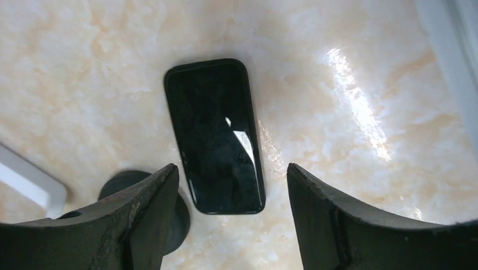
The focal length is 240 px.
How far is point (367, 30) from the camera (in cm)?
18.1
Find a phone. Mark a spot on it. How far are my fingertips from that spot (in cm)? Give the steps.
Where the fingertips would meet: pixel (232, 170), depth: about 14.9 cm
Phone: pixel (206, 85), depth: about 20.8 cm
Forward = object depth - fingertip depth = 20.8 - 14.9 = 5.9 cm
Right of the fingertips: about -2.4 cm
Down from the fingertips: about -6.4 cm
Straight-line distance = sqrt(forward^2 + right^2 + down^2) = sqrt(5.9^2 + (-2.4)^2 + (-6.4)^2) = 9.0 cm
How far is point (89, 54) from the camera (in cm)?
23.3
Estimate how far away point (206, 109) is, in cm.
21.5
